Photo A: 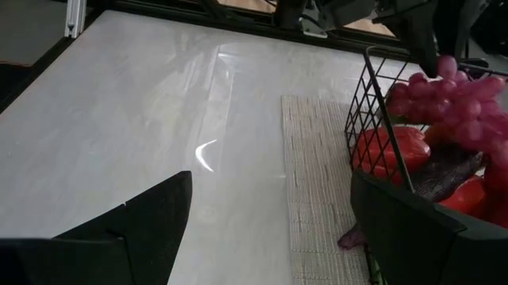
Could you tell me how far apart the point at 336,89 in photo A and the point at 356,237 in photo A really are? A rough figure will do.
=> 27 centimetres
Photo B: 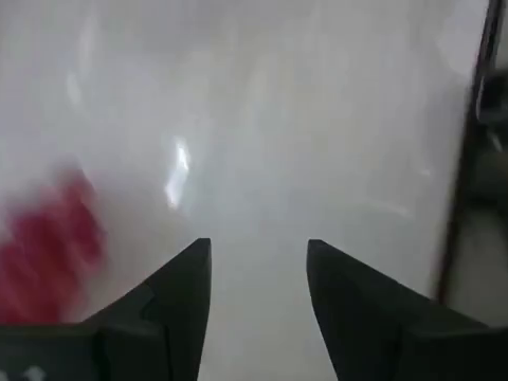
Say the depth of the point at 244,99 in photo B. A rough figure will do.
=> 24 centimetres
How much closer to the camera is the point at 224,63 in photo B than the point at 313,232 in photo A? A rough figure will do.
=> 4 centimetres
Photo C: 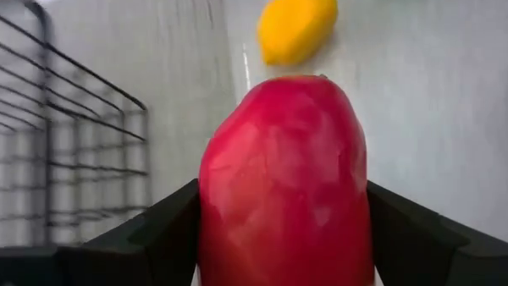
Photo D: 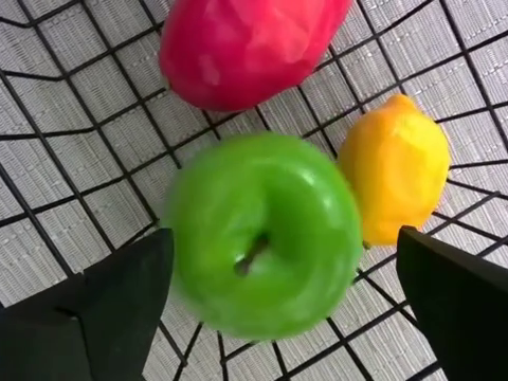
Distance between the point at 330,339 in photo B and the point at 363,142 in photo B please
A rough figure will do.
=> 21 centimetres
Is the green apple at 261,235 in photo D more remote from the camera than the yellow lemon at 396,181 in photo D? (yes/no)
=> No
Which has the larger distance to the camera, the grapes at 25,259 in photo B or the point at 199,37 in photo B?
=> The point at 199,37 in photo B
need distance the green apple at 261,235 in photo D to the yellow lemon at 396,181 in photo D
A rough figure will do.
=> 7 centimetres
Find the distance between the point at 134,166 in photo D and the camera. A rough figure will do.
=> 18 centimetres
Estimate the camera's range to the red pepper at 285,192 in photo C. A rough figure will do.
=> 8 centimetres
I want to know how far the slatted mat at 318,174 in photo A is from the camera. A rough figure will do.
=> 32 centimetres
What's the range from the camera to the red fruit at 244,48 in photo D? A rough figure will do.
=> 13 centimetres
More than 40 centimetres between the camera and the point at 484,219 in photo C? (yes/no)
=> No
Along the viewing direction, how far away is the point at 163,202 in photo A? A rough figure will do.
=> 8 centimetres
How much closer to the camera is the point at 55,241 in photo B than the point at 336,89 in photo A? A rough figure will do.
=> 28 centimetres
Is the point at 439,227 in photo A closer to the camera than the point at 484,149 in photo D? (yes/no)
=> Yes
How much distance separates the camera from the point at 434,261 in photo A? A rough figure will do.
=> 6 centimetres
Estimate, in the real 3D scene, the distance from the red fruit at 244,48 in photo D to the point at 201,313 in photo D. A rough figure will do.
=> 10 centimetres
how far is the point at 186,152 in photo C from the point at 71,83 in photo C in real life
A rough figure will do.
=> 13 centimetres
